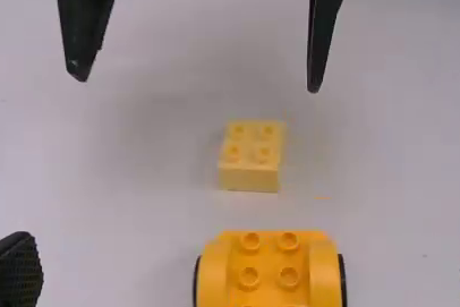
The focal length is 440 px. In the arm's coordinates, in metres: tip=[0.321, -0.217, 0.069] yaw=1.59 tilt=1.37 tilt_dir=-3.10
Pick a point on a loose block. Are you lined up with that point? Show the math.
Loose block: at (252, 156)
Where the gripper would land if lowered straight down: below the picture
Offset right in the picture ≈ -0.012 m
Offset up in the picture ≈ 0.111 m
Picture right, in the arm's axes = (cos(yaw), sin(yaw)) = (cos(1.59), sin(1.59)) = (-0.019, 1.000)
Picture up, in the arm's axes = (-sin(yaw), cos(yaw)) = (-1.000, -0.019)
Move = offset right × picture right + offset up × picture up = -0.012 × (-0.019, 1.000) + 0.111 × (-1.000, -0.019) = (-0.111, -0.014) m
Target = tip + move = (0.321, -0.217) + (-0.111, -0.014) = (0.210, -0.231) m
Length of the move = √((-0.111)² + (-0.014)²) = 0.112 m
Lined up (within 0.02 m)? 0.112 ≥ 0.02, so no
